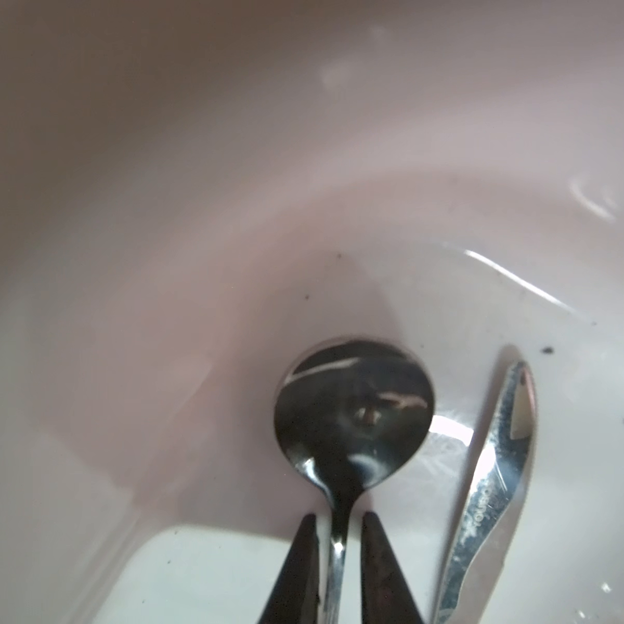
Does the spoon at column 352, row 411 sit sideways between the knife at column 501, row 459 and the image's right edge?
a. no b. yes
a. no

If the knife at column 501, row 459's image x-coordinate (increasing rightward) were mistakenly reported using the spoon at column 352, row 411's, would the value be too large or too small?
a. too small b. too large
a. too small

